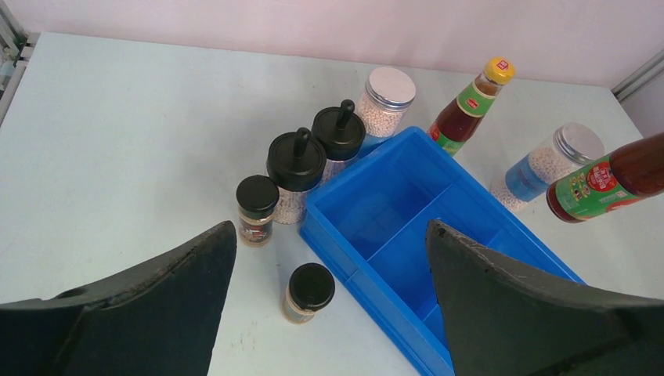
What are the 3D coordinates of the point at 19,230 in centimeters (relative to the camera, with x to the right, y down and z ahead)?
(-33.6, 4.5, 35.7)

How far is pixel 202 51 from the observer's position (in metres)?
0.54

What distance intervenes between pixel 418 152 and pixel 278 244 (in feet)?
0.73

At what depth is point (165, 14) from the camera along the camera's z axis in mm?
501

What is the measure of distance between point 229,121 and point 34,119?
237mm

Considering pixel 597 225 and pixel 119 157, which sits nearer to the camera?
pixel 119 157

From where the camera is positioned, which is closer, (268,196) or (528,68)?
(268,196)

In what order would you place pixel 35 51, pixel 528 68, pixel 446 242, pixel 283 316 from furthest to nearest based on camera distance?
pixel 528 68
pixel 35 51
pixel 283 316
pixel 446 242

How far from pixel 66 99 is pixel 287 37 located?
0.33 metres

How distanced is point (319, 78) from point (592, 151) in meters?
0.40

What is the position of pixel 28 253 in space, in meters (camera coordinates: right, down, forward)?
(-0.319, 0.068, 0.349)

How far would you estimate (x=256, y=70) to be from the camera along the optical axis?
1.802 ft

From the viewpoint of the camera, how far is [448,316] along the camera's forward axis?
0.392 feet

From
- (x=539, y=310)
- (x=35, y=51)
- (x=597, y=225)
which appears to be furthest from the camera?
(x=597, y=225)

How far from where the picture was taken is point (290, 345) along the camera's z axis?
1.184 ft

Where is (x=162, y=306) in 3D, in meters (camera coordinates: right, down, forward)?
(-0.044, 0.030, 0.086)

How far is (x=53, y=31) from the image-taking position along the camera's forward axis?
0.50 metres

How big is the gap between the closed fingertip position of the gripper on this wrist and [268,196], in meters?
0.19

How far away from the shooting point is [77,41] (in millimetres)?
497

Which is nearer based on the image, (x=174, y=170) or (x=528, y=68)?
(x=174, y=170)

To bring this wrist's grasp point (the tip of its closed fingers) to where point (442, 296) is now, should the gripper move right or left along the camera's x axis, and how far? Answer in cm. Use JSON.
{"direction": "right", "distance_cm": 4.2}

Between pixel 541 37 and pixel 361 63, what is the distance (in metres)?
0.34

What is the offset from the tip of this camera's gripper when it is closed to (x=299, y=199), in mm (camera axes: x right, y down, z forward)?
(-36, -6, 225)

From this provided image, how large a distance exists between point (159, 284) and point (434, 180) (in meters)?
0.42

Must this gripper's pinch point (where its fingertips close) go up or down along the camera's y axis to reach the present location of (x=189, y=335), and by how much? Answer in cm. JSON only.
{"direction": "down", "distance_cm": 2.7}

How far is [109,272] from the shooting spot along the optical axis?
1.170ft

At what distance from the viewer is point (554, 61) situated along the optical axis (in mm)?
685
